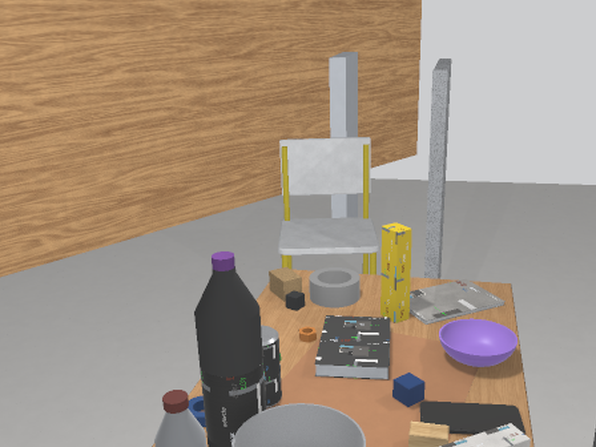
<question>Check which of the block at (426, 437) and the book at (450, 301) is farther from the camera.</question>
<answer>The book</answer>
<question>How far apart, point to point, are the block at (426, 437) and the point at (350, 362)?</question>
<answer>Approximately 24 centimetres</answer>
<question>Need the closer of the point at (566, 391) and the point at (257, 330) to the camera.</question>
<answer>The point at (257, 330)</answer>
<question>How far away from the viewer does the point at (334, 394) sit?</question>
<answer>Approximately 106 centimetres</answer>
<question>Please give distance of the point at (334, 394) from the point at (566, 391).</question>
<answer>Approximately 173 centimetres</answer>
